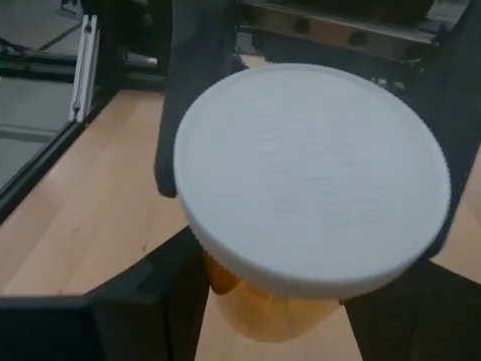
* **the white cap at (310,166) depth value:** 5 centimeters
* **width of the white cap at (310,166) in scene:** 5 centimeters
